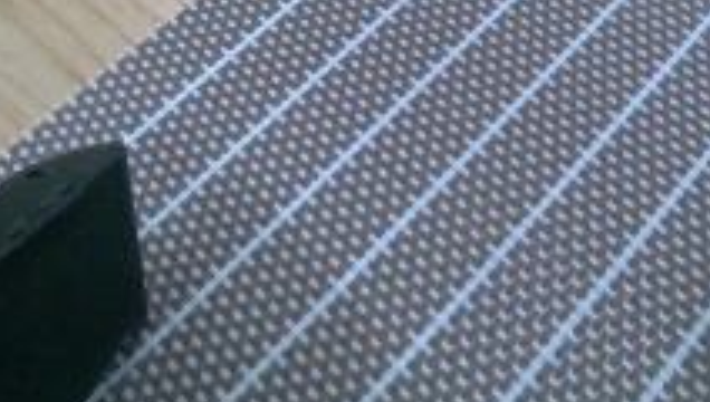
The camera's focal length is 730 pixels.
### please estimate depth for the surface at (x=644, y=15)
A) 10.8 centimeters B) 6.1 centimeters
A

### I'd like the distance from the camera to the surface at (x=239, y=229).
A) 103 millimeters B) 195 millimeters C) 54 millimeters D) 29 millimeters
A

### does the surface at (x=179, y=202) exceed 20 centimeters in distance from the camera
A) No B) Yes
A

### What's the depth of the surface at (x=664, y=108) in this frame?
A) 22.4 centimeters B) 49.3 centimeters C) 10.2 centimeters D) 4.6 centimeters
C

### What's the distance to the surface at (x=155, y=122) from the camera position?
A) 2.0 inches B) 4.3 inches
B

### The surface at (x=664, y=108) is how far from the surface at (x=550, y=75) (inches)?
0.7 inches

